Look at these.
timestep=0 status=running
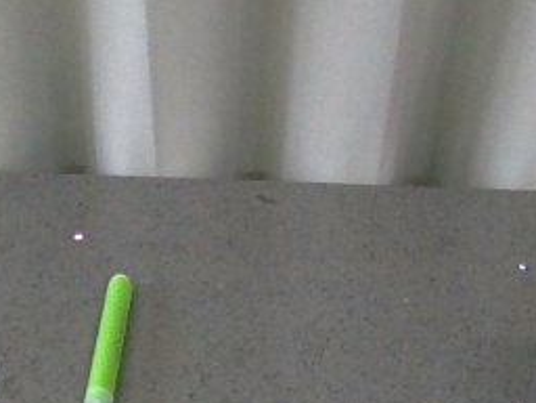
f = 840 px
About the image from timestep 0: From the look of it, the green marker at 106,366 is 47.2 cm from the camera.
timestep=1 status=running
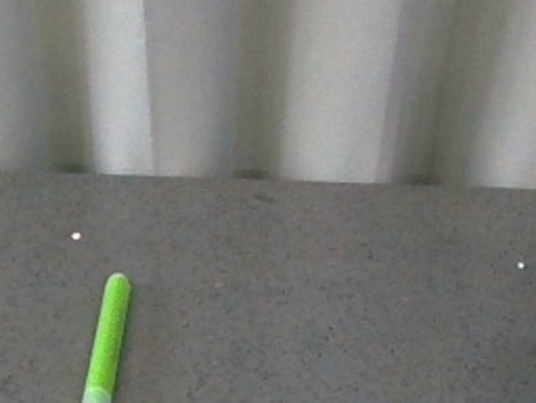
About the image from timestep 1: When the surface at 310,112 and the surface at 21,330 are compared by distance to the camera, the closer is the surface at 21,330.
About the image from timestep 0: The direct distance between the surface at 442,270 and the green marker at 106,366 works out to 24.4 cm.
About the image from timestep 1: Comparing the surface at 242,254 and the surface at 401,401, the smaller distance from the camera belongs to the surface at 401,401.
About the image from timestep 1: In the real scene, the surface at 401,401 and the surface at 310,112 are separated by 24.6 cm, point to point.
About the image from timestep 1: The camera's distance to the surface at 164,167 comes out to 64.7 cm.
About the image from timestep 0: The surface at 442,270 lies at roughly 58.3 cm from the camera.
